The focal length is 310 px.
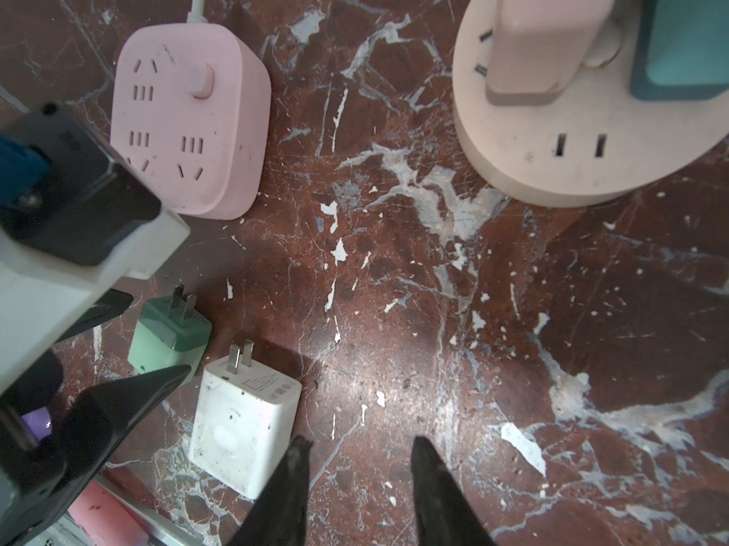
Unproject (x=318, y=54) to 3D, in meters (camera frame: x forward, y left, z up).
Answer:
(0.178, 0.027, 0.118)

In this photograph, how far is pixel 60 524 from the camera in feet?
0.896

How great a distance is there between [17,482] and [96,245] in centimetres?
7.0

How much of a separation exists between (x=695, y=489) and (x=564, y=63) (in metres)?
0.172

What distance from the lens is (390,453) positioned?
17.6 centimetres

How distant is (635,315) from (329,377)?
15.4 cm

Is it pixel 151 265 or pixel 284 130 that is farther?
pixel 284 130

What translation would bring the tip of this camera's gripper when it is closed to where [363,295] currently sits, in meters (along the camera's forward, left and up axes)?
(0.083, -0.003, 0.039)

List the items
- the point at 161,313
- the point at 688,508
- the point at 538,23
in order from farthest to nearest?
the point at 161,313 → the point at 688,508 → the point at 538,23

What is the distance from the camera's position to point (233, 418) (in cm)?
17.1

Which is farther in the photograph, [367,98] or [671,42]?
[367,98]

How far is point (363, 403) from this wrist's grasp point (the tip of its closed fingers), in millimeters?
88

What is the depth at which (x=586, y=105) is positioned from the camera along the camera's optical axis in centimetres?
11.6

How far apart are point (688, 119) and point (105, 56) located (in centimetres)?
34.7

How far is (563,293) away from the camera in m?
0.147

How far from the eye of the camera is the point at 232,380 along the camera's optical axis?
17.3cm

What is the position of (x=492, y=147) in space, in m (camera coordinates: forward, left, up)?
(0.126, -0.051, 0.047)

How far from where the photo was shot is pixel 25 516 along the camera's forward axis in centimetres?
9.9

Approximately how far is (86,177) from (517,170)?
142 millimetres

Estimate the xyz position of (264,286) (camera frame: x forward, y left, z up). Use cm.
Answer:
(19.7, 6.5, -0.9)

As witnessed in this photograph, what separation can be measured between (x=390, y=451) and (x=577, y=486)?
0.297 feet

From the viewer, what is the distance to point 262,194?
19.4 centimetres

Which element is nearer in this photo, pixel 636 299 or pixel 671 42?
pixel 671 42

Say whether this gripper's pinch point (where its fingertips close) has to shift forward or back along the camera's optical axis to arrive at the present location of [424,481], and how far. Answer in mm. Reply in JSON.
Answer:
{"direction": "back", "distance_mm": 19}

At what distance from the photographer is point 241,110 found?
164 millimetres

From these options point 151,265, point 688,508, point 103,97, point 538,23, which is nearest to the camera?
point 538,23

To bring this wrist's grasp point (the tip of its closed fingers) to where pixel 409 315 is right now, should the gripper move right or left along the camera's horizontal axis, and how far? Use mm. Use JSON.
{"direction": "right", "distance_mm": 28}
